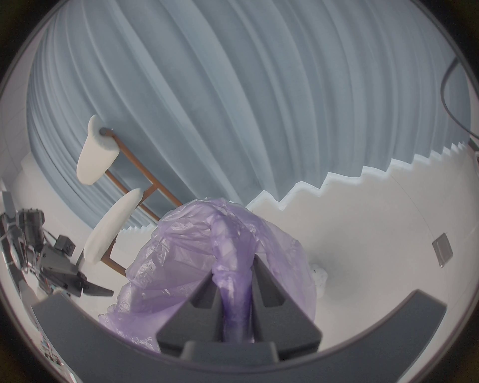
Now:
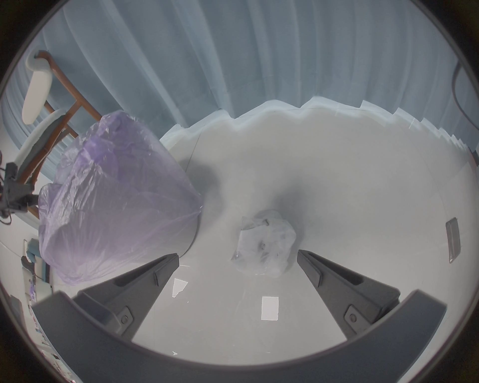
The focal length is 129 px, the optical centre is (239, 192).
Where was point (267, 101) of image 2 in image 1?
[297, 183]
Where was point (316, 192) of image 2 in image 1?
[337, 248]
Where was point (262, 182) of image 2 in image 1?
[306, 246]
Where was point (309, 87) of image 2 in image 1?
[324, 172]
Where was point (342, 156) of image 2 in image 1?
[350, 221]
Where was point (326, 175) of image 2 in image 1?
[341, 236]
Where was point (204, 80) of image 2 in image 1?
[254, 173]
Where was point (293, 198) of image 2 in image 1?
[324, 253]
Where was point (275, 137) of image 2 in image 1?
[307, 213]
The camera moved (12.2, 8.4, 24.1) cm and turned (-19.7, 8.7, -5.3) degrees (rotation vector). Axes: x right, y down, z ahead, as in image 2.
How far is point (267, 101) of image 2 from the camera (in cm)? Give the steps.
Same point in image 1: (297, 183)
Lens distortion: too large to triangulate
Estimated depth ≈ 40.8 cm
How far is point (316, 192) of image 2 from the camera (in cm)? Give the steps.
Same point in image 1: (337, 248)
Lens distortion: too large to triangulate
Estimated depth ≈ 23.6 cm
